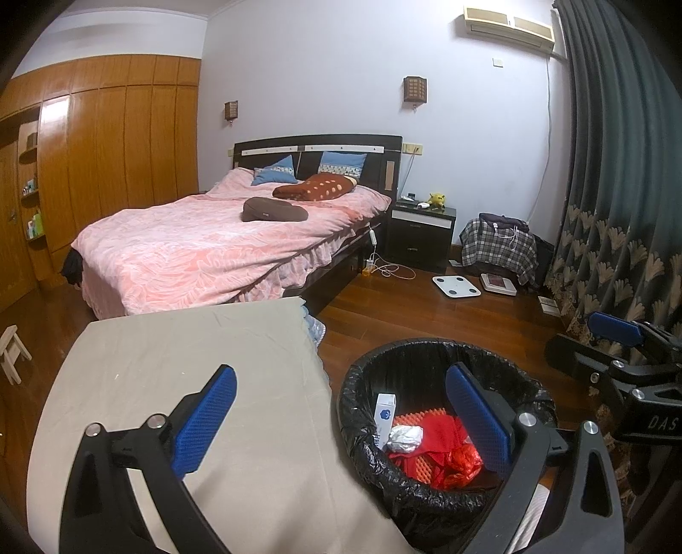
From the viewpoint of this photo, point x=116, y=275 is 0.60 metres away.
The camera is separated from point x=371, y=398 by 0.40 metres.
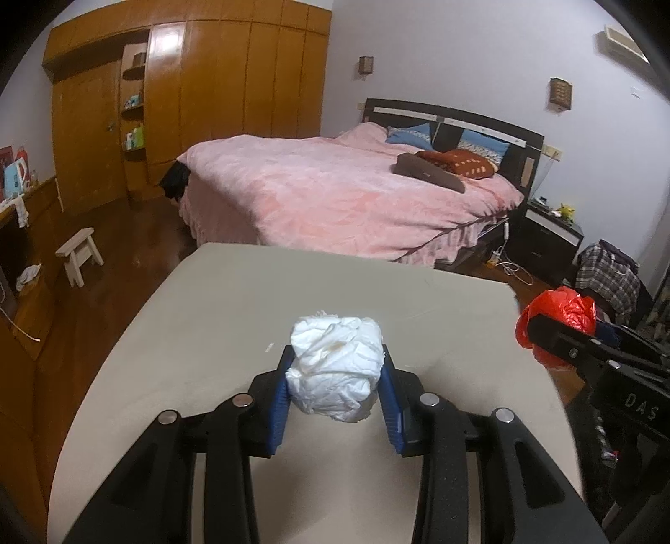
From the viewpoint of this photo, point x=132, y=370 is 0.21 metres away.
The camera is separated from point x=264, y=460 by 0.17 metres.
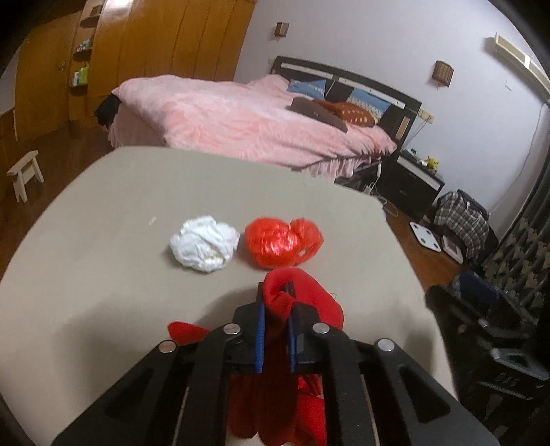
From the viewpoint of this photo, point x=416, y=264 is 1.15 metres away.
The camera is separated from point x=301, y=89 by 1.82 metres.
